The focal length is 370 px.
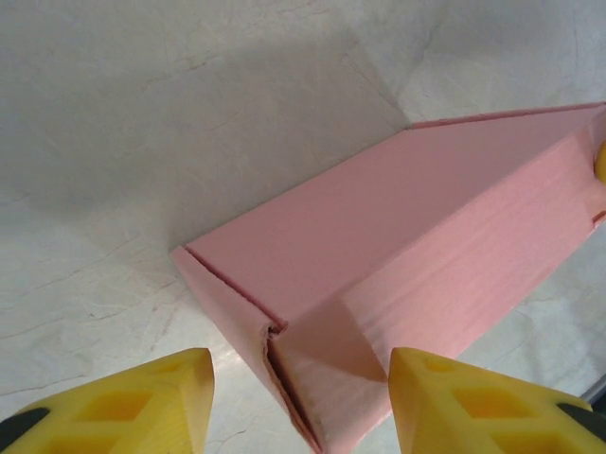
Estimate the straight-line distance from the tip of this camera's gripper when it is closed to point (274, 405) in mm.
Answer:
122

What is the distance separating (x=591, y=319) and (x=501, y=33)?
269mm

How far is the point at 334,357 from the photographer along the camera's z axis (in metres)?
0.085

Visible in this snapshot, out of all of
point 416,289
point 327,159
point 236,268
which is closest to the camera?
point 416,289

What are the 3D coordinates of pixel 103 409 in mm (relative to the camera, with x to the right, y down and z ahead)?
(-37, 34, 69)

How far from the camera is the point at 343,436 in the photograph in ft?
0.293

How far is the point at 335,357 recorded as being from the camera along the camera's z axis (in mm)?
85

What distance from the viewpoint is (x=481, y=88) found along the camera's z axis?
0.810 ft

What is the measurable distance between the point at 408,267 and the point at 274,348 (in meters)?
0.039

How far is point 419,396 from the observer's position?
72 mm

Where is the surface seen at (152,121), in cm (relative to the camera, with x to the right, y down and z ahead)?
(-6.2, -4.6, 15.9)

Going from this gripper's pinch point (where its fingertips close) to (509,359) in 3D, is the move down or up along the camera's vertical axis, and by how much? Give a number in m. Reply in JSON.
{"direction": "down", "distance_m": 0.068}

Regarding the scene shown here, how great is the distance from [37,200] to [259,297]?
0.354 feet

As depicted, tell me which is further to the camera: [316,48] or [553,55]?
[553,55]

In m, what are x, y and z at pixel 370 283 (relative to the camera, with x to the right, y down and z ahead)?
(0.017, 0.013, 0.088)

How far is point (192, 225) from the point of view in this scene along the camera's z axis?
0.171 meters

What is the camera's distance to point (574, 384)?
0.336 metres

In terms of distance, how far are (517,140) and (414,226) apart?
2.55 inches

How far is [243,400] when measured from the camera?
190 mm

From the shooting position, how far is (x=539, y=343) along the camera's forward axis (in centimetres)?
30.5

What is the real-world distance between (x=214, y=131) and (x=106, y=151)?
0.047 meters

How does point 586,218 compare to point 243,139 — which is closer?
point 586,218

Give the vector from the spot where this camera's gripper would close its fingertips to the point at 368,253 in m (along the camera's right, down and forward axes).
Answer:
(0.017, -0.029, 0.003)

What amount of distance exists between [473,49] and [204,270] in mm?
228

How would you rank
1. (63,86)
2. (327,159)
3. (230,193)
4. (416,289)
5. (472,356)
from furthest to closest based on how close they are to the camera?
(472,356), (327,159), (230,193), (63,86), (416,289)

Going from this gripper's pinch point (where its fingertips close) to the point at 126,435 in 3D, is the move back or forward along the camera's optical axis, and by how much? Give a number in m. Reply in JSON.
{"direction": "back", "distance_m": 0.037}
